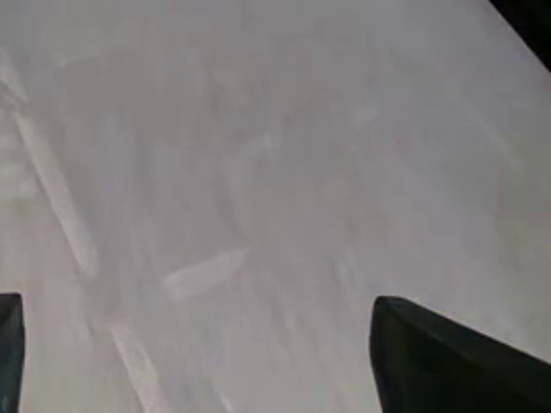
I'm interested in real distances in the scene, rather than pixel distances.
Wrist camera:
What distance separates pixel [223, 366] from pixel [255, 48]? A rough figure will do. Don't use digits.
fifteen centimetres
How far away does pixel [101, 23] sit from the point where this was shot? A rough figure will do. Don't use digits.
thirty centimetres
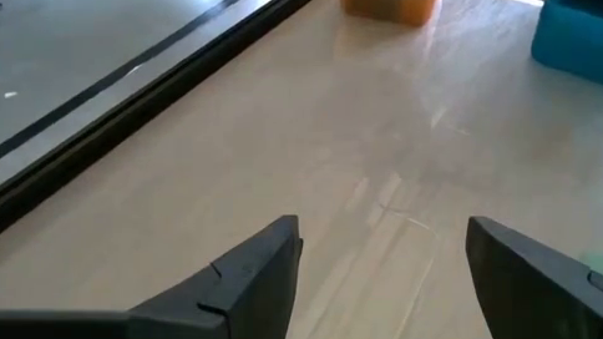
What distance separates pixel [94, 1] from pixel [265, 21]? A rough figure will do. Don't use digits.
two hundred thirty-two centimetres
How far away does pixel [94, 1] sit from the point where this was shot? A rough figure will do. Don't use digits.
two hundred thirty-six centimetres
